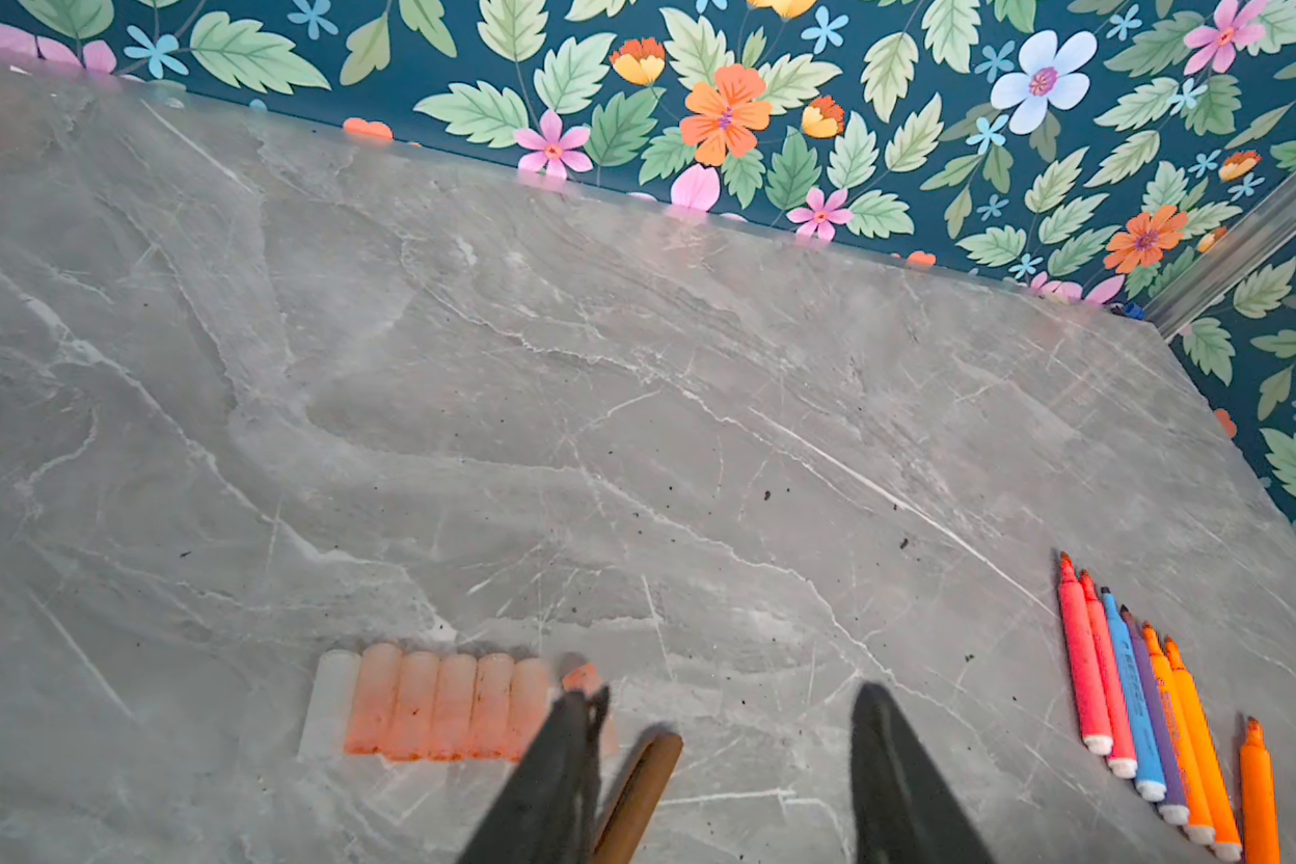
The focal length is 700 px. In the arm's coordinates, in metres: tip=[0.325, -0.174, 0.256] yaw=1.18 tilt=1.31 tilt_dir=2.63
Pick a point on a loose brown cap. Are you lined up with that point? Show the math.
Loose brown cap: at (637, 795)
Spot straight below the gripper: below the picture
Error right in the picture ≈ 0.059 m
Error up in the picture ≈ 0.057 m
Picture right, in the arm's axes = (cos(yaw), sin(yaw)) = (cos(1.18), sin(1.18)) = (0.381, 0.925)
Picture up, in the arm's axes = (-sin(yaw), cos(yaw)) = (-0.925, 0.381)
Move = error right × picture right + error up × picture up = 0.059 × (0.381, 0.925) + 0.057 × (-0.925, 0.381) = (-0.030, 0.076) m
Target = tip + move = (0.325, -0.174) + (-0.030, 0.076) = (0.295, -0.098) m
Length of the move = √((-0.030)² + 0.076²) = 0.082 m
Lined up (within 0.02 m)? 0.082 ≥ 0.02, so no
